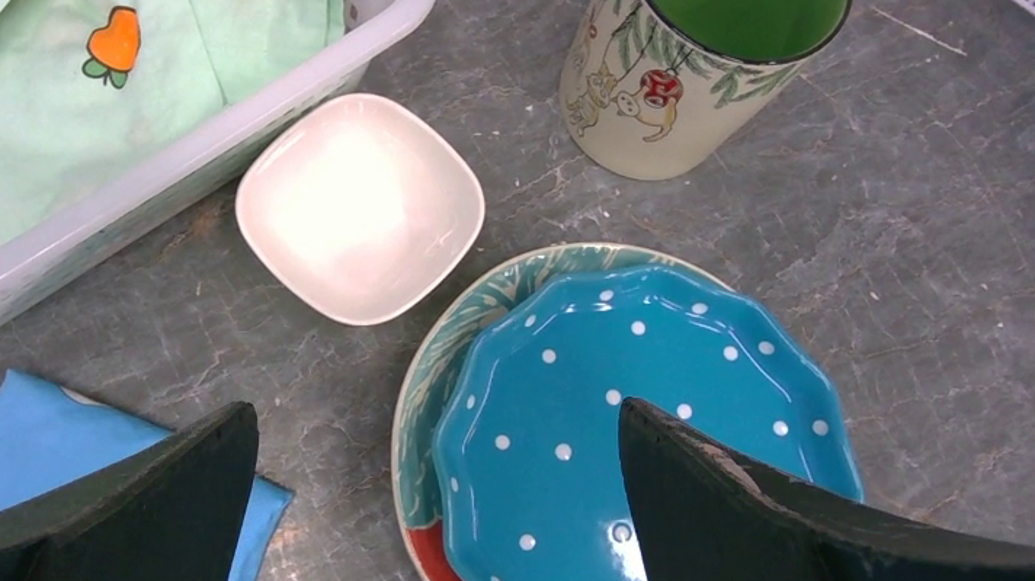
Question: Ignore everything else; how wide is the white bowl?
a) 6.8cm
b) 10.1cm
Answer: b)

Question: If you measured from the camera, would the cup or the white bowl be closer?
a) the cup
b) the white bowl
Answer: a)

